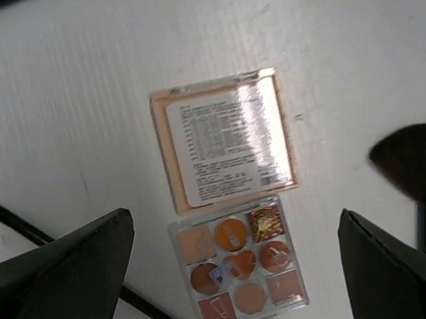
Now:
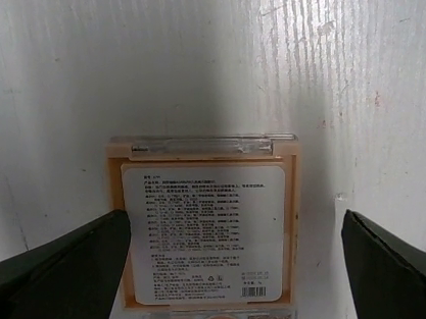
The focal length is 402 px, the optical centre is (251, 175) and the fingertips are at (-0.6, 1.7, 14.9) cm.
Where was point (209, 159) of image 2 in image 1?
[220, 87]
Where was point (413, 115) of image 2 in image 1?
[334, 55]
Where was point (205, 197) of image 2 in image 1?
[222, 114]
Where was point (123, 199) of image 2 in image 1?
[168, 126]
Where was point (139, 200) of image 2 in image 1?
[179, 125]
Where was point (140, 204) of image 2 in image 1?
[180, 128]
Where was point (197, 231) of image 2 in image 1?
[221, 141]
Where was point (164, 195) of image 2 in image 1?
[195, 118]
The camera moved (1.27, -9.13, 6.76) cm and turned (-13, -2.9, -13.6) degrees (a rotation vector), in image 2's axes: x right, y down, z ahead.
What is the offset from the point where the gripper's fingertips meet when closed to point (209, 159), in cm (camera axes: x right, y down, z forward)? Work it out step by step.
In image 1: (220, 87)
Lens distortion: small
With the camera's turn undone = (220, 87) rotated by (13, 2.9, 13.6) degrees = (273, -17)
Disparity in y = -17 - 159 = -176 px
Pixels from centre = -17 - 175 = -192 px
Depth = (focal length × move down - pixels from centre × move ahead) / disparity = (402 × (-9.13) - (-192) × 6.76) / (-176) = (-3670.26 - (-1297.92)) / (-176) = -2372.34 / (-176) = 13.5 cm
Right of the camera = (x - centre x) × depth / focal length = (209 - 251) × 13.5 / 402 = -1.4 cm
Down from the camera = (y - centre y) × depth / focal length = (159 - 175) × 13.5 / 402 = -0.5 cm
From the fingertips = (right, down, depth) - fingertips = (-1.4, -0.5, 13.5) - (-0.6, 1.7, 14.9) = (-0.8, -2.2, -1.4) cm
Between the fingers? no
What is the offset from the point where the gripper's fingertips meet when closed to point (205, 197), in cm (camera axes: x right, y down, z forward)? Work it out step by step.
In image 1: (222, 114)
Lens distortion: small
With the camera's turn undone = (222, 114) rotated by (13, 2.9, 13.6) degrees = (268, 14)
Disparity in y = 14 - 197 = -183 px
Pixels from centre = 14 - 175 = -161 px
Depth = (focal length × move down - pixels from centre × move ahead) / disparity = (402 × (-9.13) - (-161) × 6.76) / (-183) = (-3670.26 - (-1088.36)) / (-183) = -2581.9 / (-183) = 14.1 cm
Right of the camera = (x - centre x) × depth / focal length = (205 - 251) × 14.1 / 402 = -1.6 cm
Down from the camera = (y - centre y) × depth / focal length = (197 - 175) × 14.1 / 402 = 0.8 cm
From the fingertips = (right, down, depth) - fingertips = (-1.6, 0.8, 14.1) - (-0.6, 1.7, 14.9) = (-1.0, -0.9, -0.8) cm
Between the fingers? maybe
